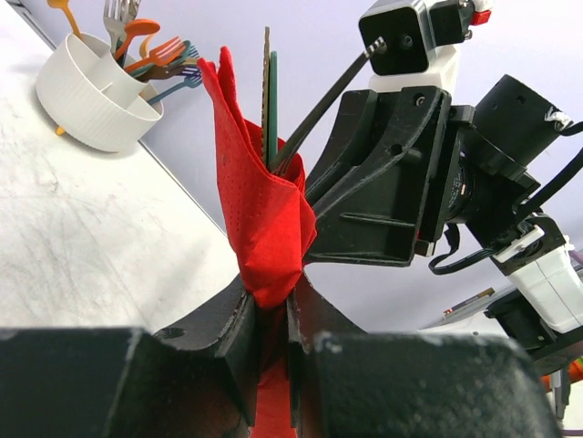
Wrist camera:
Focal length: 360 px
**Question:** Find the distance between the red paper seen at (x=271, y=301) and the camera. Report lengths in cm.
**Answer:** 10.6 centimeters

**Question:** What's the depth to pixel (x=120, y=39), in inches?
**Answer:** 17.8 inches

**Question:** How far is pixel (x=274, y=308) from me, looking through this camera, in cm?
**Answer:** 10.7 centimeters

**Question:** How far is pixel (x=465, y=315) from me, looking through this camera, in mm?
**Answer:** 733 millimeters

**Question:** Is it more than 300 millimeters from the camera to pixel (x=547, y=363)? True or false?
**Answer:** true

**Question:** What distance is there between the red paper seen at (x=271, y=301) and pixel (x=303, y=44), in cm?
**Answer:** 58.8 centimeters

